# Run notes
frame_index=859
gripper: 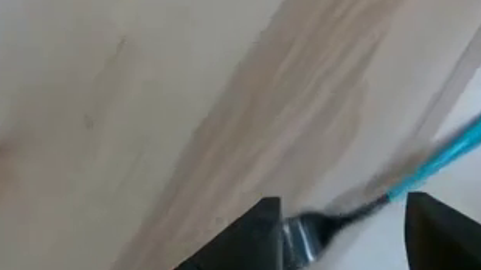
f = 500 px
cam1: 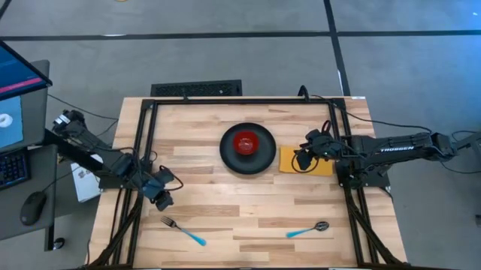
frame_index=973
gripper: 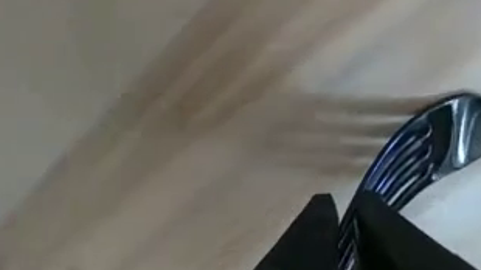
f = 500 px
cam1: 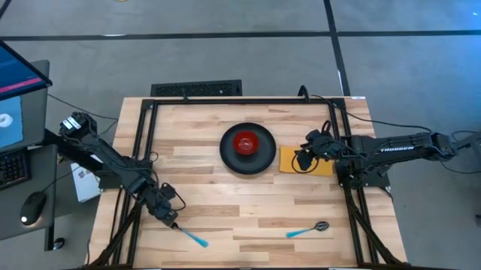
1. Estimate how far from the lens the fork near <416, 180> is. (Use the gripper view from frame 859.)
The fork near <416, 180> sits about 24.7 centimetres away.
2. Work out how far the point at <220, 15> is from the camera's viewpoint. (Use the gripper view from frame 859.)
I'd say 18.5 centimetres.
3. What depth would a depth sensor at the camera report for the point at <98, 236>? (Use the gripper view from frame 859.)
Roughly 18.5 centimetres from the viewpoint.
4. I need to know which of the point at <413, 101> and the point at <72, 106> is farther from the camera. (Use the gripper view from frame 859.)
The point at <413, 101> is the more distant one.
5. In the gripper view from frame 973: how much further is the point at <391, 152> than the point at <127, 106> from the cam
My estimate is 2.6 centimetres.
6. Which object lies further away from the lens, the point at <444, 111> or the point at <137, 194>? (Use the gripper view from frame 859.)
The point at <444, 111> is deeper.
